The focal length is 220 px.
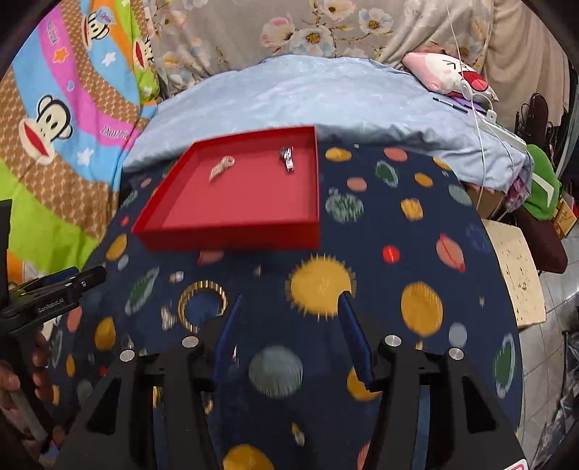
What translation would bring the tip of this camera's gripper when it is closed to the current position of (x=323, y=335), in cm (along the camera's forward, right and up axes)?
(6.1, 2.9, -4.7)

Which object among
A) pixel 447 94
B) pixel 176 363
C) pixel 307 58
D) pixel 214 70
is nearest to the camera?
pixel 176 363

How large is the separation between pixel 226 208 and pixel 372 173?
0.231 m

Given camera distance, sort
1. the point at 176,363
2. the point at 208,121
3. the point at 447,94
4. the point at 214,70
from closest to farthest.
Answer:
1. the point at 176,363
2. the point at 208,121
3. the point at 447,94
4. the point at 214,70

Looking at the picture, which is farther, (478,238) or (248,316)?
(478,238)

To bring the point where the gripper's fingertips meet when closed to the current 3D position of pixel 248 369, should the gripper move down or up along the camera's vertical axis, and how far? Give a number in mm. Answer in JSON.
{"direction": "down", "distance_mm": 78}

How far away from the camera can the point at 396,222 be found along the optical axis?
0.263 metres

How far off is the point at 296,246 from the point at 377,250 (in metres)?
0.092

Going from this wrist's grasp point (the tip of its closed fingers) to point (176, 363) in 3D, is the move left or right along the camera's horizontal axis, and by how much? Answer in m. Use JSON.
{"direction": "left", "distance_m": 0.040}

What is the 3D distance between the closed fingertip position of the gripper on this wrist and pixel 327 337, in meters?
0.084

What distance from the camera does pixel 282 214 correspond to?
29.0cm

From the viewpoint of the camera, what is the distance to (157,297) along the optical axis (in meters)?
0.233

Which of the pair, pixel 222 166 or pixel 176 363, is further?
pixel 222 166

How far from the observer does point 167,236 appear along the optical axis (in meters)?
0.242

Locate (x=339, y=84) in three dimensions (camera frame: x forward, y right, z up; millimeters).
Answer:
(606, 166, 536)

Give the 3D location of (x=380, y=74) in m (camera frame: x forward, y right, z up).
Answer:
(0.722, 0.395, 0.749)

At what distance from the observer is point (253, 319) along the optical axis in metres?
0.208

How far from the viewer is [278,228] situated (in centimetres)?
21.9

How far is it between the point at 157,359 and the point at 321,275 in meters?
0.182

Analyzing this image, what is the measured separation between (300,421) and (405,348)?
0.453 ft

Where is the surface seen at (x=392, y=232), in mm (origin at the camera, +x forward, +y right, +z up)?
(253, 123, 14)

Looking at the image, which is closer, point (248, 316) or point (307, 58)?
point (248, 316)

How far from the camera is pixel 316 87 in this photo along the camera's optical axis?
0.584 metres

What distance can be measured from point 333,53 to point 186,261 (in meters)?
1.163

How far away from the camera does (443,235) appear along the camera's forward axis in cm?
24.1

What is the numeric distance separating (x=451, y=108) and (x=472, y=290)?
672 millimetres

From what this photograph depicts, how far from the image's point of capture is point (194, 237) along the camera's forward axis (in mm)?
241
